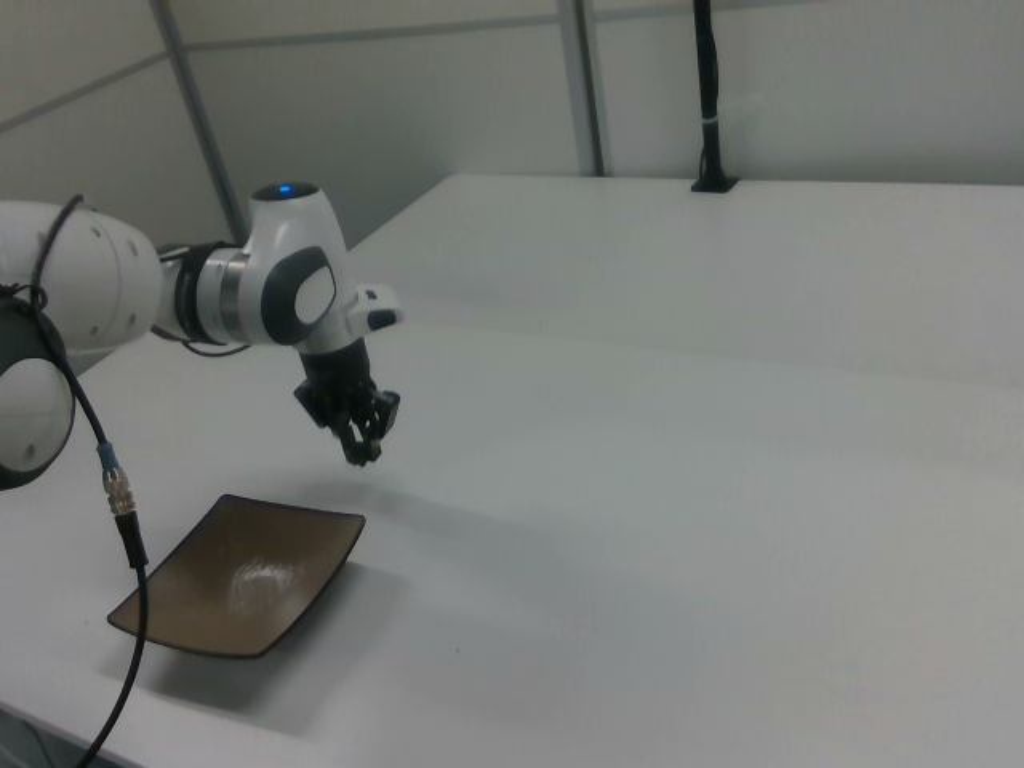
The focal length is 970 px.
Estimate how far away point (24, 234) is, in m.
0.643
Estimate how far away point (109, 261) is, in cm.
69.9
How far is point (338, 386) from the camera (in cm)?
109.3
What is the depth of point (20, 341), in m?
0.578
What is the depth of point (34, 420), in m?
0.571
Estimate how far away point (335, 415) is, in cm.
115.2
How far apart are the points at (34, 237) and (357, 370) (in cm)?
47.8
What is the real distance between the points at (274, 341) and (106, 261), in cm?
26.1
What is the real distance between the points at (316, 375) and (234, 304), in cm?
17.9
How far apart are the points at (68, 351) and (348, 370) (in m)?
0.401
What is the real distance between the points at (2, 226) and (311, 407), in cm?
55.7
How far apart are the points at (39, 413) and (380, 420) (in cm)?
56.9
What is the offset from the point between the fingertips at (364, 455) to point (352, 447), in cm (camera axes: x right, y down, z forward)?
-1.4, -1.0, 0.2
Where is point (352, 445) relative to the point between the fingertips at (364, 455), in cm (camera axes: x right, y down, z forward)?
-1.4, -1.2, 0.2
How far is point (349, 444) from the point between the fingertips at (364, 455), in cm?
2.3
